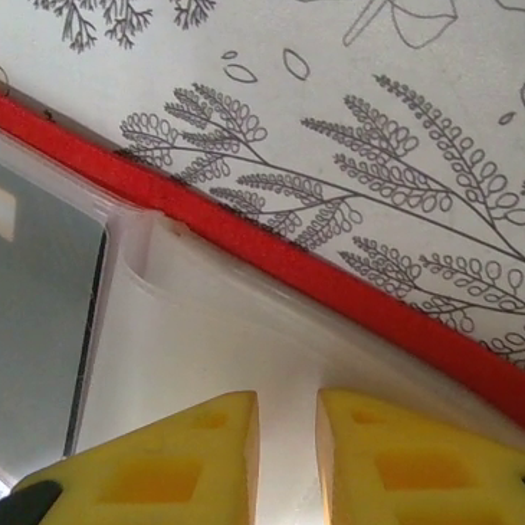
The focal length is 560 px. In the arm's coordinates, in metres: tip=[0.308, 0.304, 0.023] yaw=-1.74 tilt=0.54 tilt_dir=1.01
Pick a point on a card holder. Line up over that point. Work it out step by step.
Card holder: at (291, 266)
Where the gripper would land: (303, 399)
Gap right in the picture ≈ -0.003 m
Gap up in the picture ≈ 0.024 m
Picture right, in the arm's axes = (cos(yaw), sin(yaw)) = (cos(-1.74), sin(-1.74)) = (-0.168, -0.986)
Picture up, in the arm's axes = (-sin(yaw), cos(yaw)) = (0.986, -0.168)
Move = gap right * picture right + gap up * picture up = -0.003 * (-0.168, -0.986) + 0.024 * (0.986, -0.168) = (0.024, -0.001) m
New position = tip + move = (0.308, 0.304) + (0.024, -0.001) = (0.332, 0.303) m
Distance to move = sqrt(0.024^2 + (-0.001)^2) = 0.024 m
Lined up already (within 0.02 m)? 0.024 >= 0.02, so no
